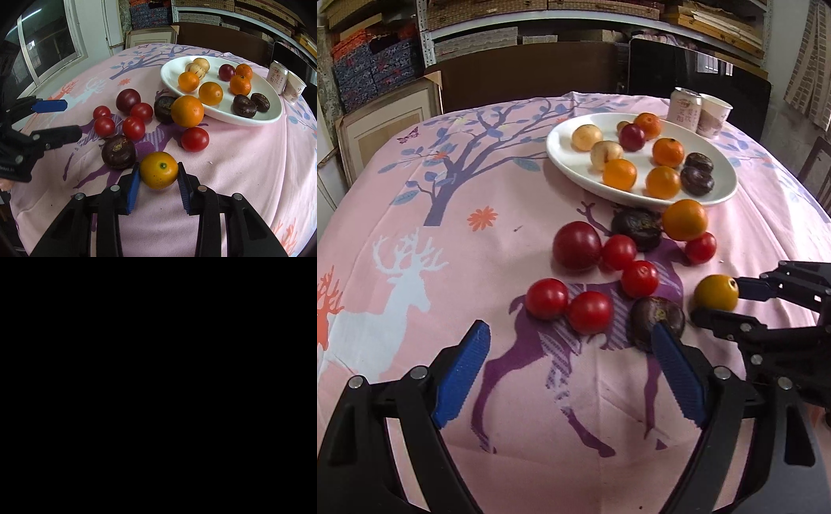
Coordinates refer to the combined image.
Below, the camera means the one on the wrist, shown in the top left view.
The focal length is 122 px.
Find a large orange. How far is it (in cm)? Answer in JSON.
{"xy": [187, 111], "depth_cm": 11.6}
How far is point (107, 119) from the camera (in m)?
0.153
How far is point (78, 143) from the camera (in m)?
0.164
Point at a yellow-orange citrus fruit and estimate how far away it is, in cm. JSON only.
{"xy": [159, 170], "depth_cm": 9.9}
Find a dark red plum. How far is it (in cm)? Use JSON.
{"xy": [128, 100], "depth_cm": 16.5}
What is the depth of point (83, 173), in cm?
13.2
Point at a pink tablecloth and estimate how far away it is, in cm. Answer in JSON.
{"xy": [238, 168], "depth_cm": 11.9}
